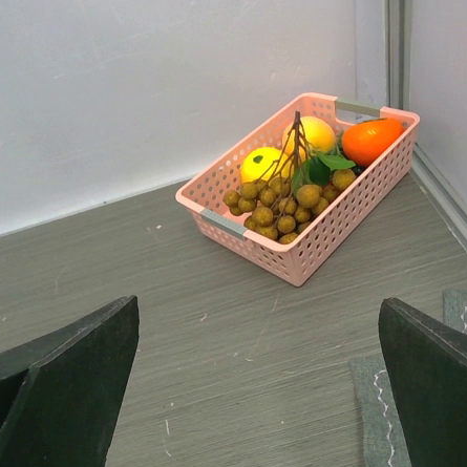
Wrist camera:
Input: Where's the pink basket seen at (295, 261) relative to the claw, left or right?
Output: right
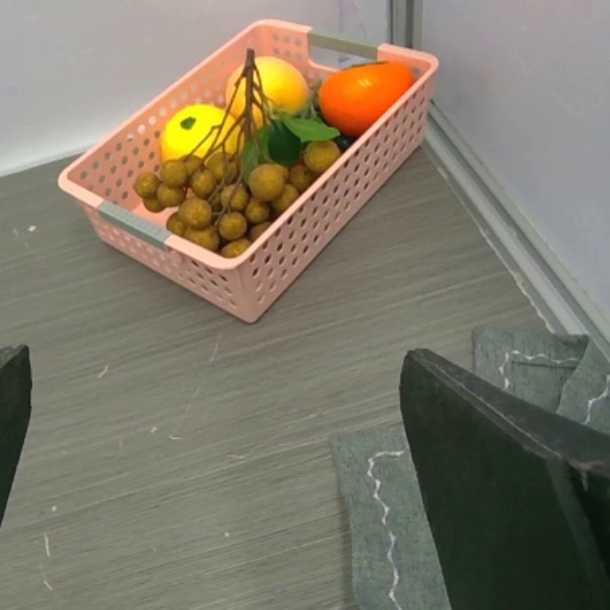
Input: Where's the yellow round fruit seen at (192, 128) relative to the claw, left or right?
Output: left
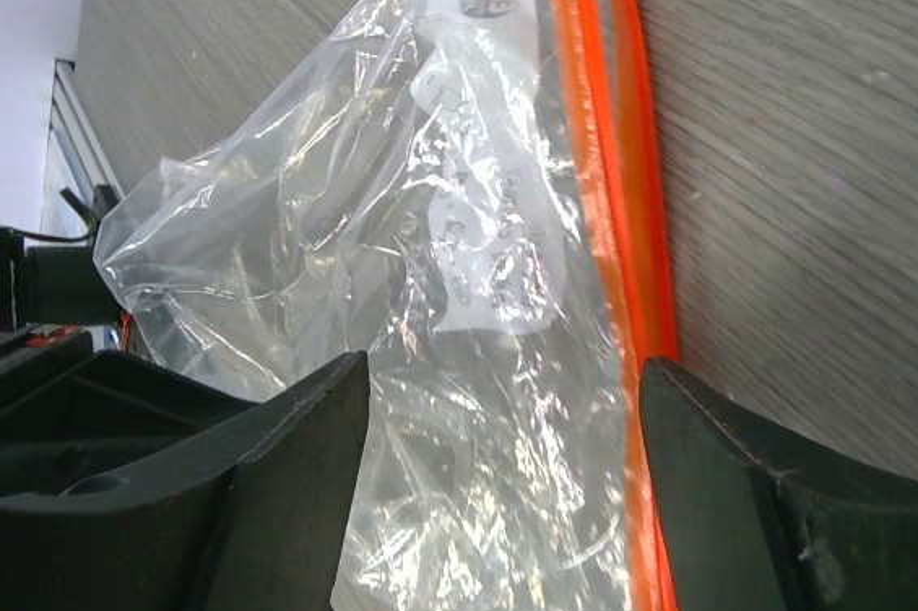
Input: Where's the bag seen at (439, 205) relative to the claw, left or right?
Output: left
